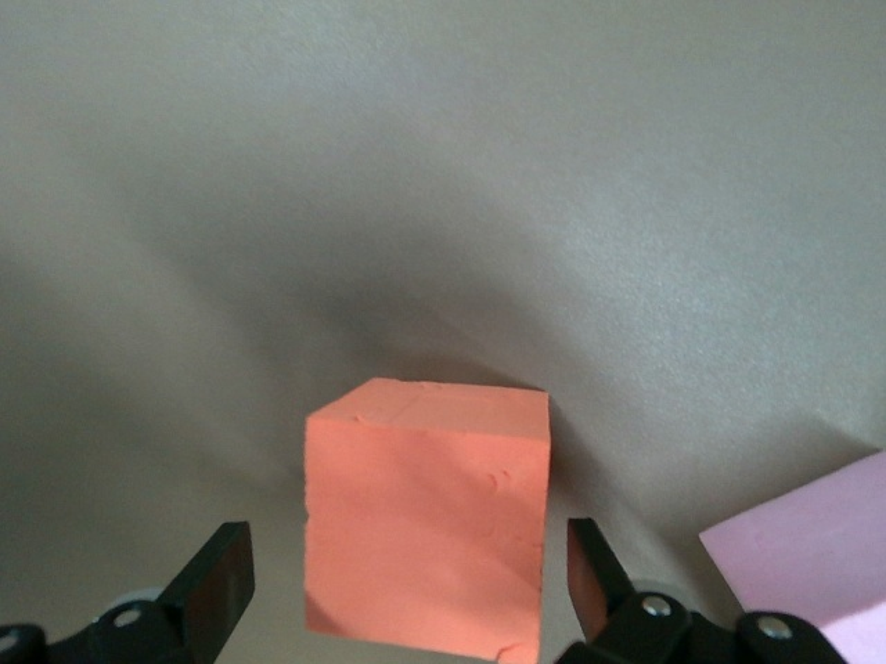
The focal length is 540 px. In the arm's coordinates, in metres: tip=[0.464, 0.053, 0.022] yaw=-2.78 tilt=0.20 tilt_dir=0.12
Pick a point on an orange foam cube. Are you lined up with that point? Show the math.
Orange foam cube: pixel (425, 519)
Going straight down, the gripper lands at: (410, 529)
Gap right in the picture ≈ 0.014 m
Gap up in the picture ≈ 0.019 m
Picture right, in the arm's axes = (cos(yaw), sin(yaw)) = (cos(-2.78), sin(-2.78)) = (-0.935, -0.354)
Picture up, in the arm's axes = (-sin(yaw), cos(yaw)) = (0.354, -0.935)
Move = gap right * picture right + gap up * picture up = 0.014 * (-0.935, -0.354) + 0.019 * (0.354, -0.935) = (-0.006, -0.023) m
Target = tip + move = (0.464, 0.053) + (-0.006, -0.023) = (0.458, 0.030) m
Length of the move = sqrt((-0.006)^2 + (-0.023)^2) = 0.024 m
Lined up (within 0.02 m)? 0.024 >= 0.02, so no
